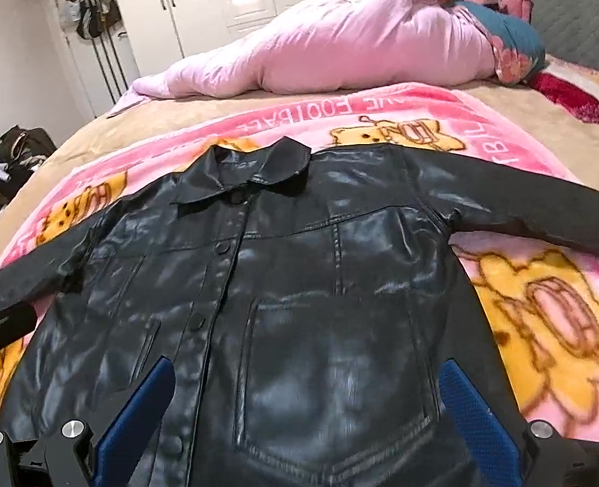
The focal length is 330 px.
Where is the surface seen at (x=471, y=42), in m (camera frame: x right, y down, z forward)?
(0.490, -0.597, 0.718)

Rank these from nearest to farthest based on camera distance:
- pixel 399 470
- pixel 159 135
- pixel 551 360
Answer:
pixel 399 470 → pixel 551 360 → pixel 159 135

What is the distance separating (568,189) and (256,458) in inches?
17.16

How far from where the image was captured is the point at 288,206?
393 mm

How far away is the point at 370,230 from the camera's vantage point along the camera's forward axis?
0.317m

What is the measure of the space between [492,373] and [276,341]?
155 mm

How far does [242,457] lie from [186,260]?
0.235 meters

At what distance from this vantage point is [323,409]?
184 millimetres

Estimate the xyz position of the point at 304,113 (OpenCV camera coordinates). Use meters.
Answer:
(0.009, -0.267, 0.632)

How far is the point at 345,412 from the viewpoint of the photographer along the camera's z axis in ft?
0.585

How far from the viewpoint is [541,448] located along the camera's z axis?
49 millimetres

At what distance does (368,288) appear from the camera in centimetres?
26.8

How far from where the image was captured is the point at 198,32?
212.0cm

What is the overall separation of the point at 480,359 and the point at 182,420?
20.9cm

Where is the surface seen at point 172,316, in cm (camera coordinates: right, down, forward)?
(-11.9, 6.7, 28.3)

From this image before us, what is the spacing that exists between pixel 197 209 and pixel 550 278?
42.4cm

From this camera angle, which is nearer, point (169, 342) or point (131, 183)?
point (169, 342)

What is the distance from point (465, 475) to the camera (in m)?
0.125

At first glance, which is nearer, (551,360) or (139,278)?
(551,360)

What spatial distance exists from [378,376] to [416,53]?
2.684 feet

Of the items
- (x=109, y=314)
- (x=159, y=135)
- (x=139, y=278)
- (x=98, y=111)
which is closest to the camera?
(x=109, y=314)

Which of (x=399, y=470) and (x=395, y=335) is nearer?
(x=399, y=470)

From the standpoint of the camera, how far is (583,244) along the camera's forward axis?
23.3cm
